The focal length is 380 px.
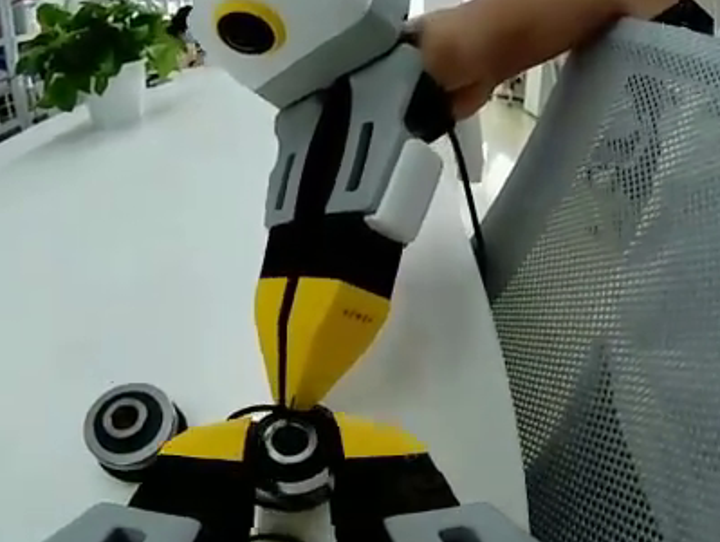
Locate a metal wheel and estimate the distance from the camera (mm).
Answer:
(295, 457), 119 mm

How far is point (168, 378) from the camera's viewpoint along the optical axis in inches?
6.47

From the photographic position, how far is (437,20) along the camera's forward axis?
15.5cm

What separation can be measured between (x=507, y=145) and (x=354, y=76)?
342.6cm

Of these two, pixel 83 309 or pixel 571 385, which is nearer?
pixel 571 385

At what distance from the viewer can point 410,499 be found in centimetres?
7.0

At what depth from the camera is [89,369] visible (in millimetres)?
160

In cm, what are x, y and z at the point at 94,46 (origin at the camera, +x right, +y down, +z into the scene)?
(-48.9, -42.4, 49.8)

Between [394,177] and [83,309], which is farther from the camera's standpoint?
[83,309]

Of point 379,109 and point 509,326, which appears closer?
point 379,109

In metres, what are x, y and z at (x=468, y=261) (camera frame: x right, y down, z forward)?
(0.073, -0.006, 0.250)

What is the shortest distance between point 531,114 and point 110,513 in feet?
16.745

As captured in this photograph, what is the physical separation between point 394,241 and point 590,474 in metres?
0.134

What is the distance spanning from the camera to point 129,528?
47 mm

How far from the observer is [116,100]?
1.958 ft

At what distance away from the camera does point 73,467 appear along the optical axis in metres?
0.115

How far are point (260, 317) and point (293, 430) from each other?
0.148 feet

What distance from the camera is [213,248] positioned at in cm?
25.6
